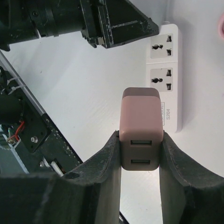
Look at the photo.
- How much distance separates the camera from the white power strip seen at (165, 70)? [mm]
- Around 292 millimetres.
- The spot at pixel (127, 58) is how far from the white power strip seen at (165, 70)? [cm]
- Around 8.0 centimetres.
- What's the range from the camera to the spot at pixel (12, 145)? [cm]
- Around 48.6 centimetres.
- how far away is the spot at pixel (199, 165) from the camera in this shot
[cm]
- Around 8.2 centimetres.
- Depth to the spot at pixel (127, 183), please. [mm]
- Around 342 millimetres.
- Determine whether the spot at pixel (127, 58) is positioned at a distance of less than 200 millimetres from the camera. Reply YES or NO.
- NO.
